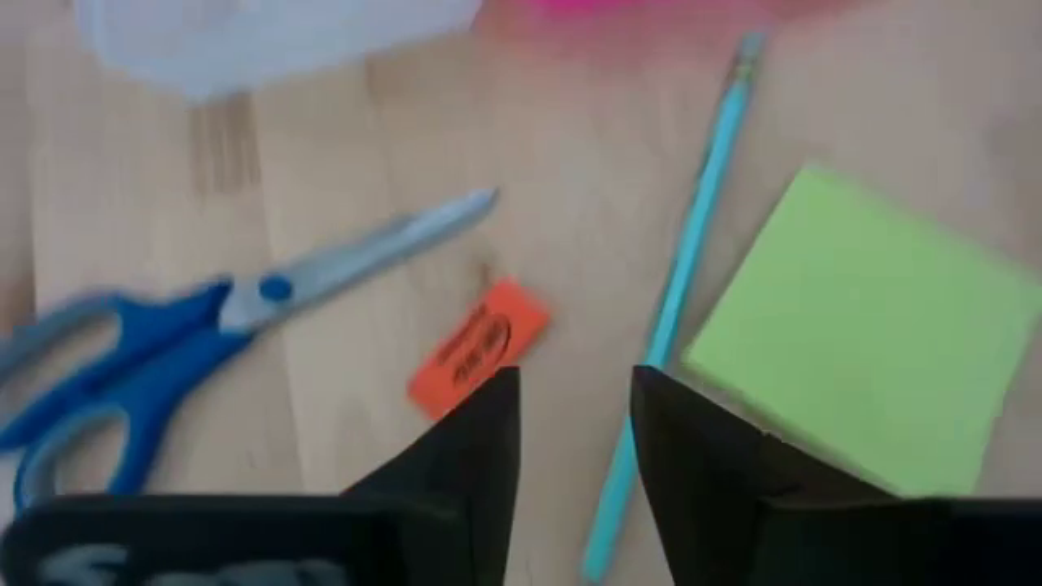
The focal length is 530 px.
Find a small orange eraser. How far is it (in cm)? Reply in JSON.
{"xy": [477, 349], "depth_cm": 16.2}
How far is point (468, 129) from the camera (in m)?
0.18
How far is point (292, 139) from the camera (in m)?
0.19
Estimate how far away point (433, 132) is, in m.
0.18
